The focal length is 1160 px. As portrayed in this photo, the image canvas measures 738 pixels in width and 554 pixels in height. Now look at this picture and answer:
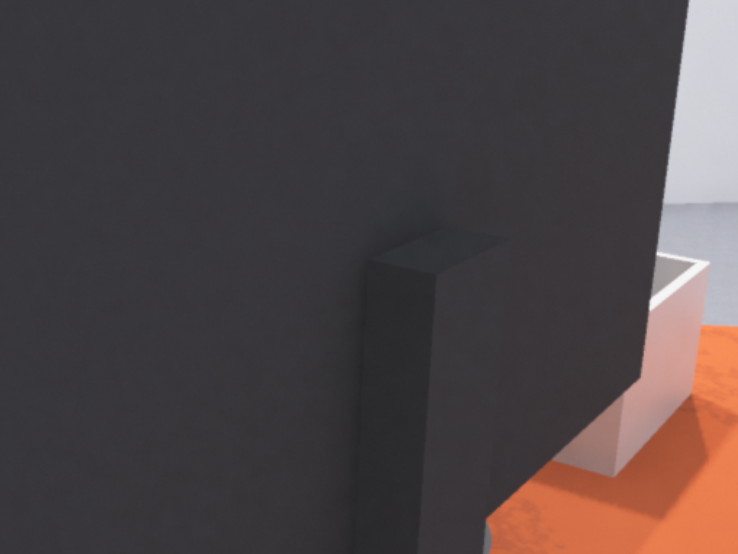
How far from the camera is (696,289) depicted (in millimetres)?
959

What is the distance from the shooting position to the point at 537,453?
553 millimetres

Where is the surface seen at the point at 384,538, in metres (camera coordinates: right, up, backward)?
(0.005, -0.090, -0.396)

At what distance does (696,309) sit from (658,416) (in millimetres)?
103

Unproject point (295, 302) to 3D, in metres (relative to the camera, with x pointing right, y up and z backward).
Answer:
(-0.022, -0.008, -0.344)

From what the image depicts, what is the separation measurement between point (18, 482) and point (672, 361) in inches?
29.49

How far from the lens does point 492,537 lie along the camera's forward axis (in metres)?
0.761

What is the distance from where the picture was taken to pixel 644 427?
0.900 metres

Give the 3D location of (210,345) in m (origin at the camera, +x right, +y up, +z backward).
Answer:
(-0.042, -0.019, -0.312)

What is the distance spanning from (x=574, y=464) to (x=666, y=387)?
0.398 ft

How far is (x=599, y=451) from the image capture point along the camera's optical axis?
853 millimetres

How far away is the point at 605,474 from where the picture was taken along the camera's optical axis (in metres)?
0.855

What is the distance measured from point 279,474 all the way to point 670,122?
0.369 m

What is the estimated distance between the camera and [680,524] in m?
0.790

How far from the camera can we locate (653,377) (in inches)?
35.18

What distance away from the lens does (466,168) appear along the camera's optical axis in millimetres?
426
